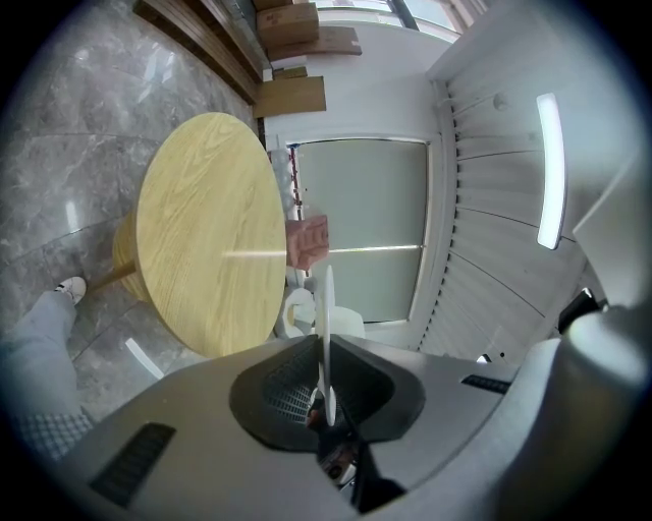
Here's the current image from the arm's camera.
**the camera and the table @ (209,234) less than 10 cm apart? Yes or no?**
No.

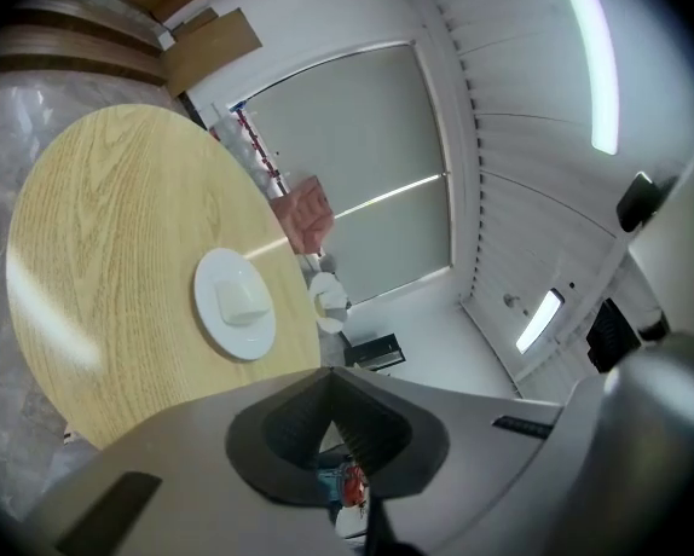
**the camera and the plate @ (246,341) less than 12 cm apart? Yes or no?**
No.

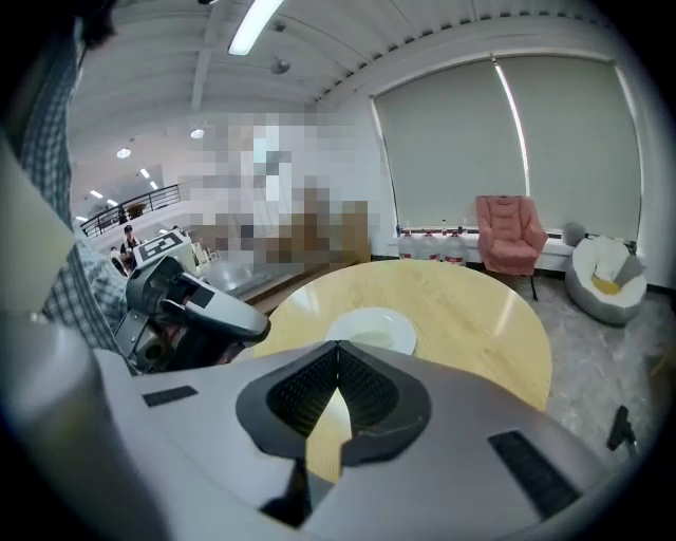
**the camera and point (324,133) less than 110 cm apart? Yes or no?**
No.

